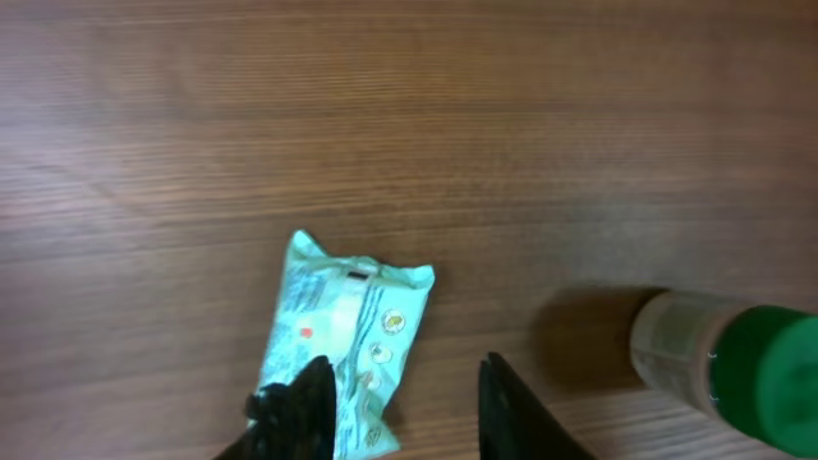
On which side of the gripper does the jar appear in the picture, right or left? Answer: Right.
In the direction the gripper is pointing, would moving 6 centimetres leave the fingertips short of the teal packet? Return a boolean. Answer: True
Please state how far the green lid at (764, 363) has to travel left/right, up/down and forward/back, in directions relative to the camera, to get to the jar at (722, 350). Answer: Left 0.7 centimetres; up 0.1 centimetres; forward 1.6 centimetres.
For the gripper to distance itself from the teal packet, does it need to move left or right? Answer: Right.
